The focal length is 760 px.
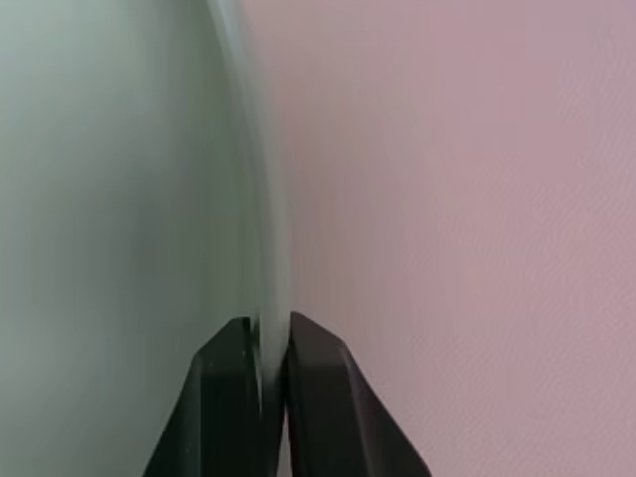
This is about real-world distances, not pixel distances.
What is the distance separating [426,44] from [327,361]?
0.064 meters

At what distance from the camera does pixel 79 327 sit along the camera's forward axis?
15.2cm

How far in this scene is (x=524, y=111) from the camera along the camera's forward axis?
13.8cm

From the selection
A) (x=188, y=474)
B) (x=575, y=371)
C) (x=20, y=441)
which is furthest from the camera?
(x=20, y=441)

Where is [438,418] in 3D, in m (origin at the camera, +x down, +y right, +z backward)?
(0.033, 0.022, -0.140)

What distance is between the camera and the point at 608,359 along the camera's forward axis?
0.133 m

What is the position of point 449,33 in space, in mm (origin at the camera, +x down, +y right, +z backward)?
(-36, 23, -141)

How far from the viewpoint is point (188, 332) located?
0.144 m

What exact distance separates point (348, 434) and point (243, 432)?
1.3 centimetres

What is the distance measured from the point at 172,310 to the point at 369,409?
0.187 ft

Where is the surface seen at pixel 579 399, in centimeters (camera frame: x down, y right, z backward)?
(2.8, 4.5, -13.4)

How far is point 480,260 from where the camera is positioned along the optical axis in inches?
5.47

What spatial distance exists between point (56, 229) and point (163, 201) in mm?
25

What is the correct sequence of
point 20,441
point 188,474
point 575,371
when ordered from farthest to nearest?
point 20,441, point 575,371, point 188,474

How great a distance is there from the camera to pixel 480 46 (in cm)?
14.0

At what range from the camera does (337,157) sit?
14.6 cm

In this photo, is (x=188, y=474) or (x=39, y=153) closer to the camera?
(x=188, y=474)

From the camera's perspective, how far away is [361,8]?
0.477 feet

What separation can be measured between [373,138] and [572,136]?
0.034 m

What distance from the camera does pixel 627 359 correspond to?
5.23 inches

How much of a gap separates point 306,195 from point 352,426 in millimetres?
60

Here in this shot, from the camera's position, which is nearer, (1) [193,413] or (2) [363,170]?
(1) [193,413]
